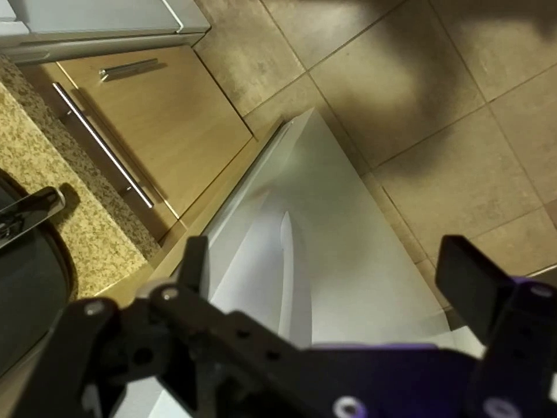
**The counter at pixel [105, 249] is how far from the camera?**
About 53.1 centimetres.

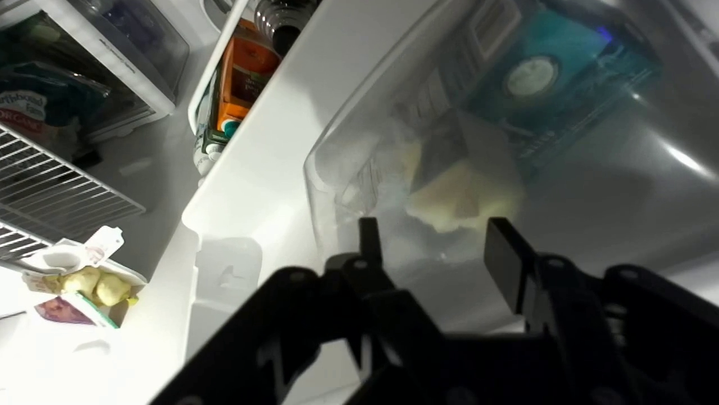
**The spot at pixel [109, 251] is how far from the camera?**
About 68.4 centimetres.

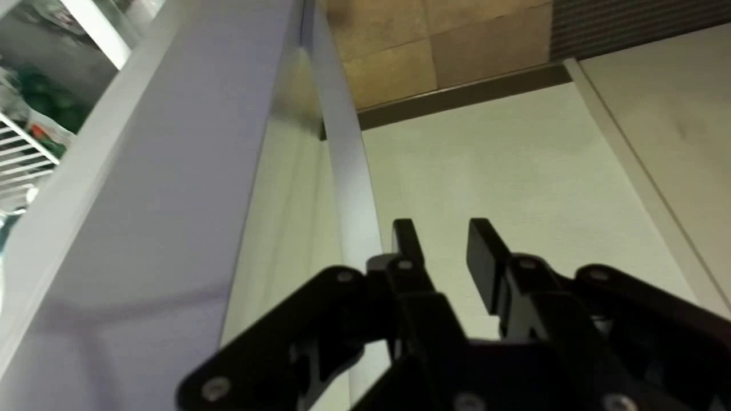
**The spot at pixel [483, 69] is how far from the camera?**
About 129.5 centimetres.

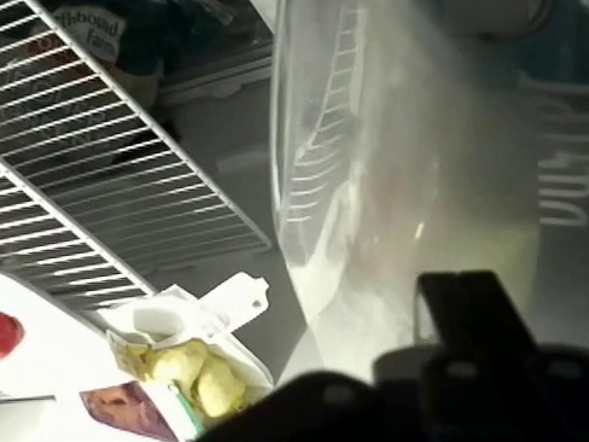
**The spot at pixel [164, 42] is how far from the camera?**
About 106.7 centimetres.

